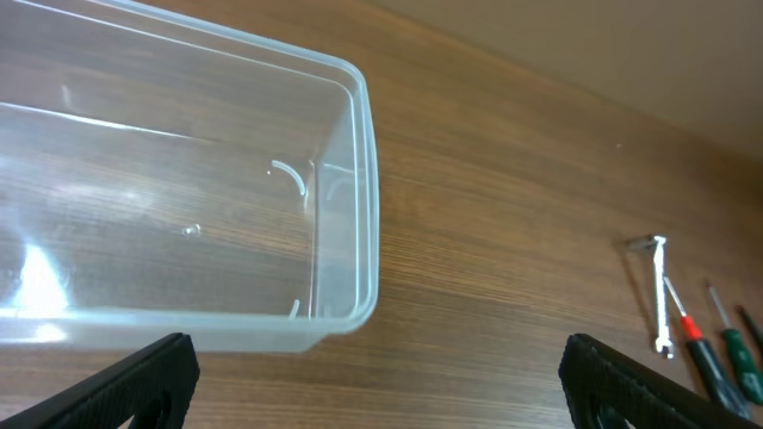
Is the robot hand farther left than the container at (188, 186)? no
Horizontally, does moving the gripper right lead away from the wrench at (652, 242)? no
